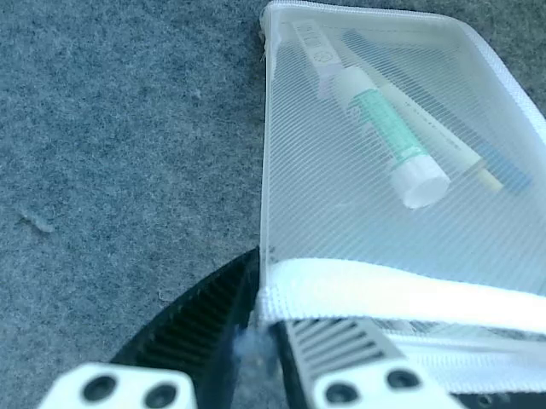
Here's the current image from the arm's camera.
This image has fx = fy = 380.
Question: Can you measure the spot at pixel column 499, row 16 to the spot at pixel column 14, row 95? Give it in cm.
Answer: 30.9

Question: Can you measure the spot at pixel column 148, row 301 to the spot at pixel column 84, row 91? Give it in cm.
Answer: 14.0

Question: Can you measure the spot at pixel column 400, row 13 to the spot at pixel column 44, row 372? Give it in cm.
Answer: 31.7

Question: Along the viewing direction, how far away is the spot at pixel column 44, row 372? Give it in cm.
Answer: 25.1

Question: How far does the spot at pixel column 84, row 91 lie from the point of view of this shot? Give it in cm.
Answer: 24.7

